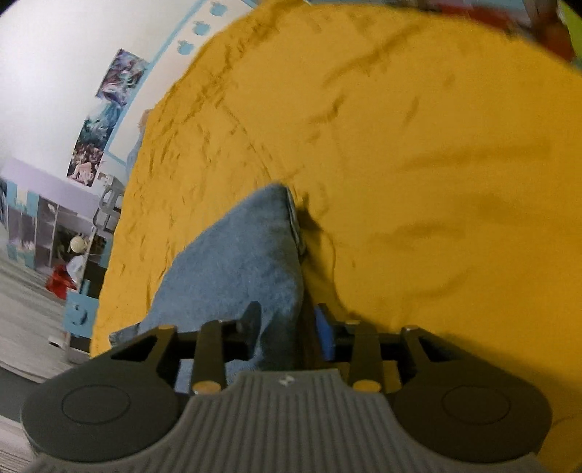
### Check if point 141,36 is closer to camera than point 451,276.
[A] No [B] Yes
A

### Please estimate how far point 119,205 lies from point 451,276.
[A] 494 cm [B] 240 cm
B

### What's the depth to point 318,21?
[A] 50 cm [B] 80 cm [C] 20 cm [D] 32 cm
A

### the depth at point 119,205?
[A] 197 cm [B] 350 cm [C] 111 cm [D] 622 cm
A

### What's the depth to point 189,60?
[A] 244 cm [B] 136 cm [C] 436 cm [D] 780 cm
B

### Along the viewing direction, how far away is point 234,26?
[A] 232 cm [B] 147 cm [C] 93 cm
C

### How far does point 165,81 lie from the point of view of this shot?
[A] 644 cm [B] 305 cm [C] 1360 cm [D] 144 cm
D

